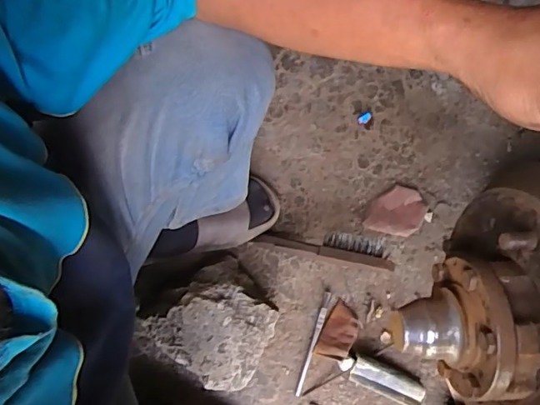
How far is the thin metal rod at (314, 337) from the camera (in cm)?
78.8
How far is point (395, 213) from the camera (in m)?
0.85
